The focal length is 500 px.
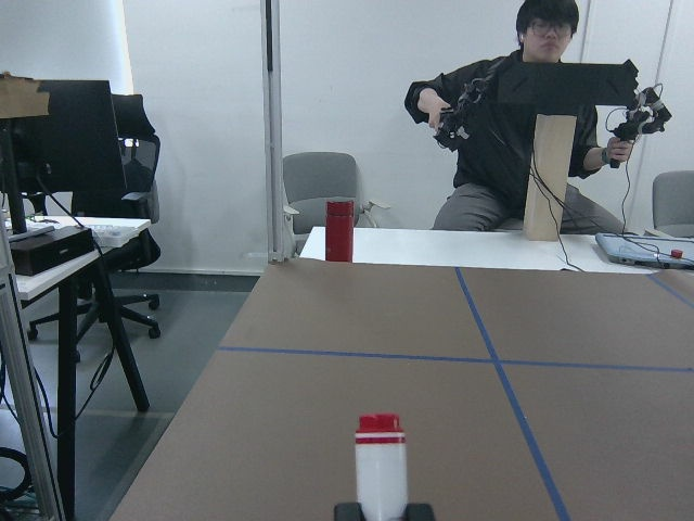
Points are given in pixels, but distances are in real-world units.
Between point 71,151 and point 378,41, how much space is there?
1.619 metres

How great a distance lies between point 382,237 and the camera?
5.373ft

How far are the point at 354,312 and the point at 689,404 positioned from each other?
18.87 inches

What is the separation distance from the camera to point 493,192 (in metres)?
1.874

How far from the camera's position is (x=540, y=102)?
4.812 feet

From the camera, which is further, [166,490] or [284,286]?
[284,286]

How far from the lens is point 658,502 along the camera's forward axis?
1.534 feet

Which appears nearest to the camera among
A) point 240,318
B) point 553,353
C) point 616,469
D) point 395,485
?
point 395,485

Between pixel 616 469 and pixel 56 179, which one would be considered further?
pixel 56 179

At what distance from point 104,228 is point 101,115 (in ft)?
1.117

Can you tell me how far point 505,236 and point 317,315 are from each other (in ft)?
3.438

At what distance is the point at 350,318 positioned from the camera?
32.35 inches

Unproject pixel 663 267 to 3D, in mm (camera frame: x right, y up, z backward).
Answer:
(869, -14, -1381)

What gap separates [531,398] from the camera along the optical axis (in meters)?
0.622

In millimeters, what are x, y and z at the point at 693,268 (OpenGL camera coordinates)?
(944, -17, -1367)

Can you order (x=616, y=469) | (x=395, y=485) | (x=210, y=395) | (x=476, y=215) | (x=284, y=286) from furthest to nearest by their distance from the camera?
1. (x=476, y=215)
2. (x=284, y=286)
3. (x=210, y=395)
4. (x=616, y=469)
5. (x=395, y=485)

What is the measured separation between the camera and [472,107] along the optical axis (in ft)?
5.242

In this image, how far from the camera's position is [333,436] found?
1.796 ft

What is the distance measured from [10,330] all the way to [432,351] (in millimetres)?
1001

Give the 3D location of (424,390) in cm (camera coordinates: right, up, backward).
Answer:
(9.8, -16.1, -63.6)

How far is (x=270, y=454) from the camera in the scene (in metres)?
0.520

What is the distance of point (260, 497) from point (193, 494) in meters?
0.063

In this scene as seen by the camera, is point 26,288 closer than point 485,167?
Yes
